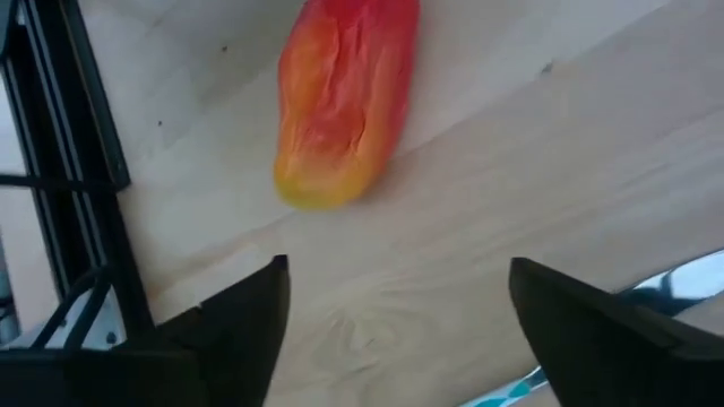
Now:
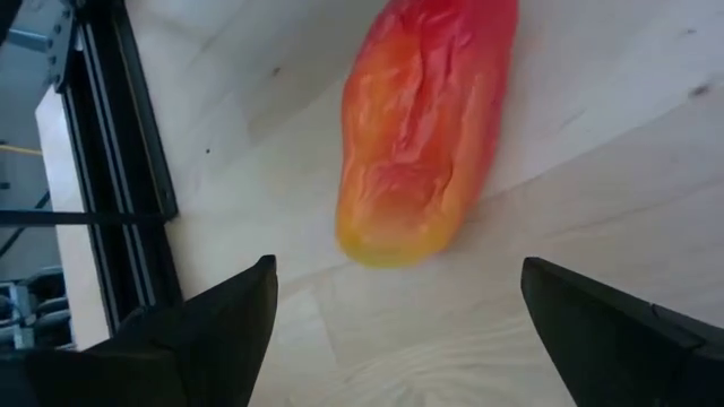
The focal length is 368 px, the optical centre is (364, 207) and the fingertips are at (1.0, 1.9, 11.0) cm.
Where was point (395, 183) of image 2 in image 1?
[319, 136]
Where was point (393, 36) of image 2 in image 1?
[316, 18]
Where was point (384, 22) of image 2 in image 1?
[310, 7]
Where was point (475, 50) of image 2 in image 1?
[382, 28]
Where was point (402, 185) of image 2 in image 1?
[324, 137]
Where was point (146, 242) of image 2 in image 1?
[98, 210]
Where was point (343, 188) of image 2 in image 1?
[279, 143]
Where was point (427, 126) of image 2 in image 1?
[343, 88]
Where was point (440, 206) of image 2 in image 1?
[356, 152]
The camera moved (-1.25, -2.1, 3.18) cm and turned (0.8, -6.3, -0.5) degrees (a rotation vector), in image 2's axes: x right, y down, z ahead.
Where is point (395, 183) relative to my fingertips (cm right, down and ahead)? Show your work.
Same point in image 1: (319, 136)
Lens distortion: small
With the camera's turn undone = (319, 136) rotated by (-0.8, 6.3, 0.5) degrees = (360, 142)
Shift in y = 142 - 183 = -41 px
Pixels from centre = 142 - 207 = -65 px
Depth = (focal length * move down - pixels from centre * move ahead) / shift = (368 * (-2.1) - (-65) * 3.18) / (-41) = (-772.8 - (-206.7)) / (-41) = -566.1 / (-41) = 13.8 cm
Right of the camera = (x - centre x) * depth / focal length = (395 - 364) * 13.8 / 368 = 1.2 cm
Down from the camera = (y - centre y) * depth / focal length = (183 - 207) * 13.8 / 368 = -0.9 cm
From the fingertips = (right, down, depth) - fingertips = (1.2, -0.9, 13.8) - (1.0, 1.9, 11.0) = (0.2, -2.8, 2.8) cm
Would closing now pinch that exact spot? no
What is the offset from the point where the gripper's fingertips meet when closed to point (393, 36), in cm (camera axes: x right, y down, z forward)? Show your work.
Same point in image 1: (316, 18)
Lens distortion: small
With the camera's turn undone = (316, 18) rotated by (-0.8, 6.3, 0.5) degrees = (359, 26)
Shift in x = 359 - 393 = -34 px
Pixels from centre = 359 - 364 = -5 px
Depth = (focal length * move right - pixels from centre * move ahead) / shift = (368 * (-1.25) - (-5) * 3.18) / (-34) = (-460 - (-15.9)) / (-34) = -444.1 / (-34) = 13.1 cm
Right of the camera = (x - centre x) * depth / focal length = (393 - 364) * 13.1 / 368 = 1.0 cm
Down from the camera = (y - centre y) * depth / focal length = (36 - 207) * 13.1 / 368 = -6.1 cm
From the fingertips = (right, down, depth) - fingertips = (1.0, -6.1, 13.1) - (1.0, 1.9, 11.0) = (0.0, -8.0, 2.1) cm
Would closing now pinch that exact spot? no
